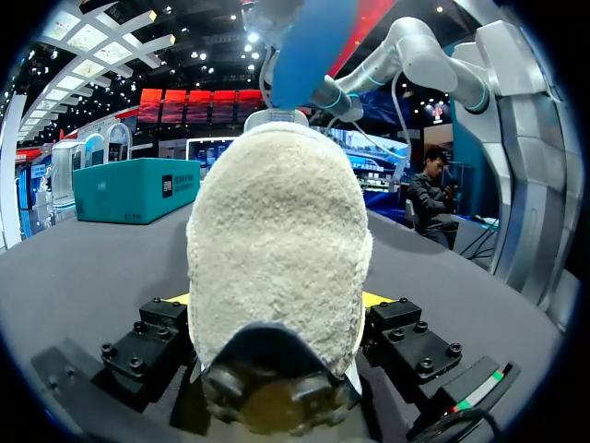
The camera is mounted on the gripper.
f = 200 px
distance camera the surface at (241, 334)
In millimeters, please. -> 48
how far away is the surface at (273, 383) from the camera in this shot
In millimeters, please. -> 41
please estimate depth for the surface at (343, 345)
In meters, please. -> 0.053
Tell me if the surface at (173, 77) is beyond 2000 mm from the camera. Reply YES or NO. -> YES
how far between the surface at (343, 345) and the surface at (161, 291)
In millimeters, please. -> 173
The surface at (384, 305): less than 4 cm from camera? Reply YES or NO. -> NO
